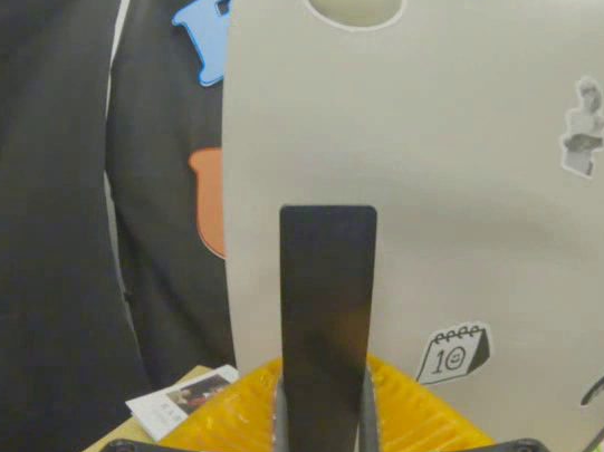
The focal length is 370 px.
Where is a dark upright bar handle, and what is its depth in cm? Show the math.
Location: (327, 304)
Edges: (281, 338), (368, 338)
Size in pixels = 368 − 281 = 87 px
Real size ≈ 3.1 cm
Distance from the camera = focal length × real size ÷ size in pixels = 370 × 3.1 ÷ 87 = 13.2 cm
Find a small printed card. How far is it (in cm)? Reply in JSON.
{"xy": [181, 398], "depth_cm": 58.1}
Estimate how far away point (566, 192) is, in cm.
17.0
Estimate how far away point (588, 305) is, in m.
0.19
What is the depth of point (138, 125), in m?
0.82
